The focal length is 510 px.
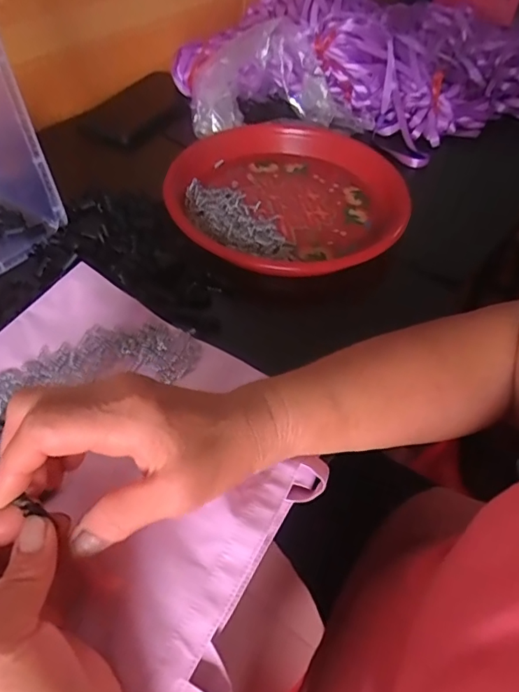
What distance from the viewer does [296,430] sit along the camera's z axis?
0.291m

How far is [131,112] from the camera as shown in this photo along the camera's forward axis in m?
0.589

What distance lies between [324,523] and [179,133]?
47.1cm

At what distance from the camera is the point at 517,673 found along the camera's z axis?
0.213 meters

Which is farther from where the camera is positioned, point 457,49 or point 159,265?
point 457,49

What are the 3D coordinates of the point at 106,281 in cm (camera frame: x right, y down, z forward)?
(-12.4, -5.2, 41.2)

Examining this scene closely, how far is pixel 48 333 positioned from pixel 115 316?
0.166ft

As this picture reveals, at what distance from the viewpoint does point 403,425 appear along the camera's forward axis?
328mm

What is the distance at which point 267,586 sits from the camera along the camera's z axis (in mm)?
975

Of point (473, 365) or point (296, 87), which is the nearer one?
point (473, 365)

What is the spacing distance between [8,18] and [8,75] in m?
0.220

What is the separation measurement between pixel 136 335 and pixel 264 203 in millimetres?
210

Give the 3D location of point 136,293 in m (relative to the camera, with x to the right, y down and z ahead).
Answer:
(-0.102, -0.043, 0.421)

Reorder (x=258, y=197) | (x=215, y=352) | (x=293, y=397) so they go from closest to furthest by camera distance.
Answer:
1. (x=293, y=397)
2. (x=215, y=352)
3. (x=258, y=197)

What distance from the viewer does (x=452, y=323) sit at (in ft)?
1.221

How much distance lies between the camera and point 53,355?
1.250 feet

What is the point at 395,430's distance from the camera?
0.327 meters

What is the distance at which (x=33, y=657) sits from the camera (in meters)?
0.206

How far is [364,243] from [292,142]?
17.9 centimetres

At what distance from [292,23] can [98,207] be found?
1.057ft

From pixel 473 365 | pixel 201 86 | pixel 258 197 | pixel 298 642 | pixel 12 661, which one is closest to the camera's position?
pixel 12 661

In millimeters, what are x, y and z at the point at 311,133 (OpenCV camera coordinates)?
(59, -239, 575)

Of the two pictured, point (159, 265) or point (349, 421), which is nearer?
point (349, 421)
